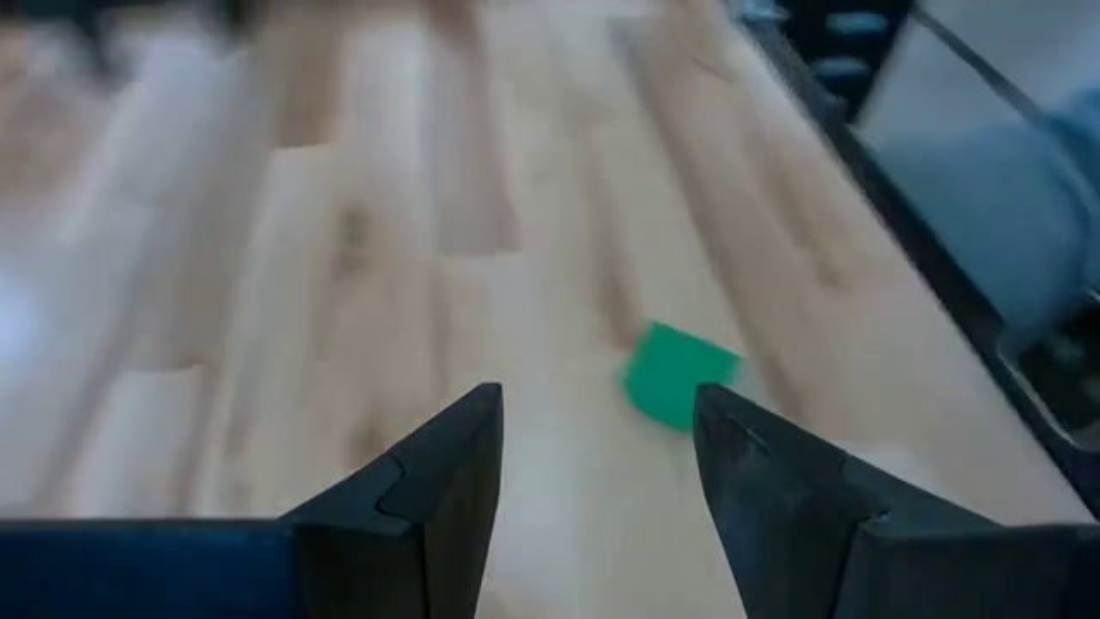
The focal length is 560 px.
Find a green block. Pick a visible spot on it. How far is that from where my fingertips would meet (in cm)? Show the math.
Where the fingertips would meet: pixel (605, 412), depth ≈ 11.0 cm
Green block: pixel (678, 361), depth ≈ 21.1 cm
Forward = object depth - fingertip depth = 21.1 - 11.0 = 10.1 cm
Right of the fingertips ≈ 3.7 cm
Down from the fingertips ≈ -0.1 cm
Distance = sqrt(forward^2 + right^2 + down^2) = sqrt(10.1^2 + 3.7^2 + (-0.1)^2) = 10.8 cm
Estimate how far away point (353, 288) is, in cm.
25.6
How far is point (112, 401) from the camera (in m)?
0.221
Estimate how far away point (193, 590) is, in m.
0.036
